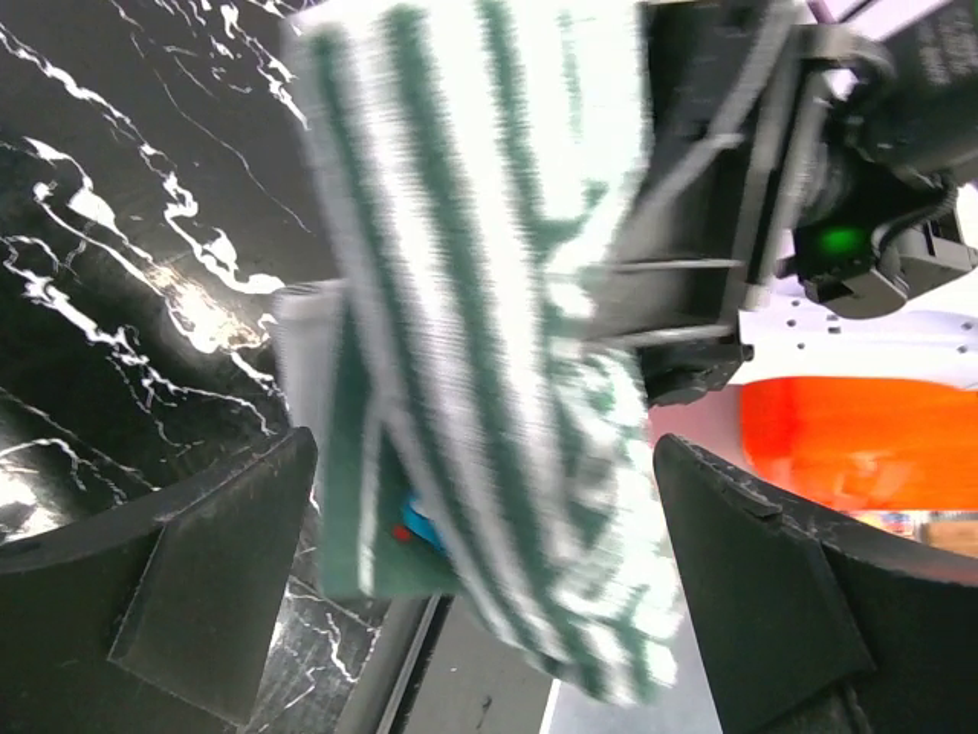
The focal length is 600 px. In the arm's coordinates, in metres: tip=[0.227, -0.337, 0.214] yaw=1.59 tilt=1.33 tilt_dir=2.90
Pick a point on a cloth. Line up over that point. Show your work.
Cloth: pixel (474, 133)
Going straight down, the gripper lands at: (483, 449)
Error right in the picture ≈ -0.043 m
Error up in the picture ≈ 0.046 m
Picture right, in the arm's axes = (cos(yaw), sin(yaw)) = (cos(1.59), sin(1.59)) = (-0.019, 1.000)
Picture up, in the arm's axes = (-sin(yaw), cos(yaw)) = (-1.000, -0.019)
Move = error right × picture right + error up × picture up = -0.043 × (-0.019, 1.000) + 0.046 × (-1.000, -0.019) = (-0.045, -0.044) m
Goal = tip + move = (0.227, -0.337) + (-0.045, -0.044) = (0.182, -0.381) m
Length of the move = √((-0.045)² + (-0.044)²) = 0.063 m
Lined up before the move (within 0.02 m)? 0.063 ≥ 0.02, so no
